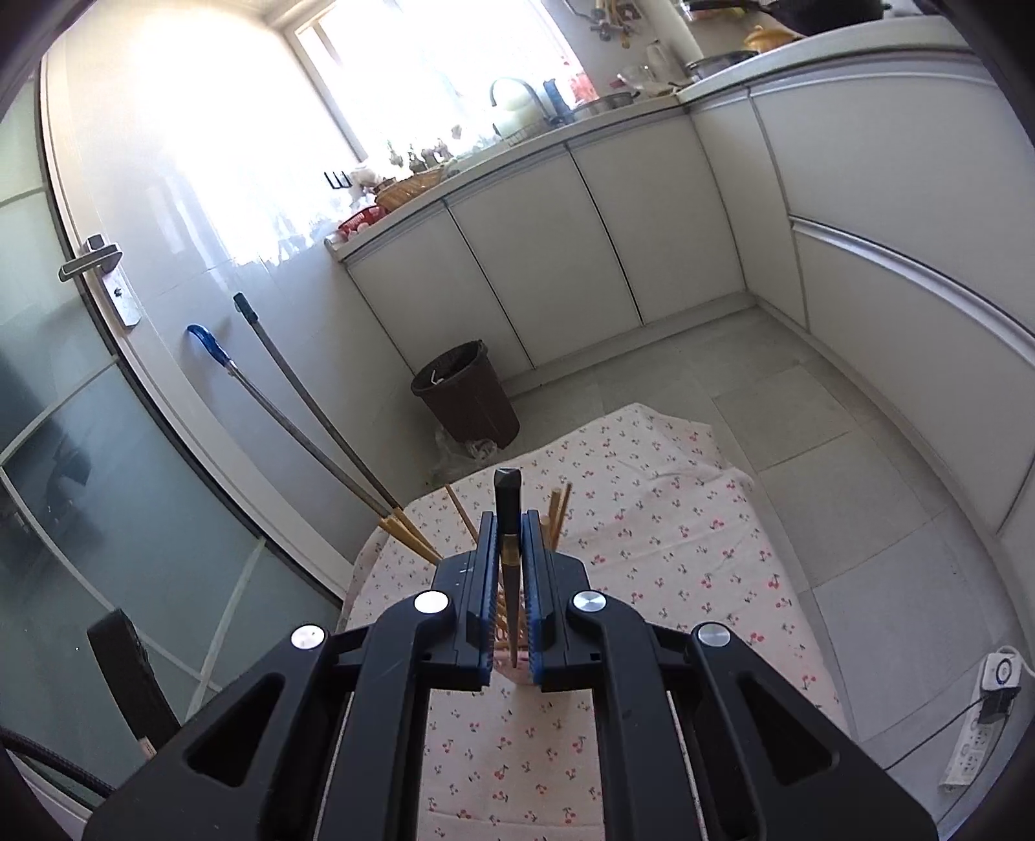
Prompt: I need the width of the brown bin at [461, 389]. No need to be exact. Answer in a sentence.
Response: The width of the brown bin at [461, 389] is 21 cm.

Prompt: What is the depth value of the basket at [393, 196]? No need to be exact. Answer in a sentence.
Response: The basket at [393, 196] appears at a camera distance of 111 cm.

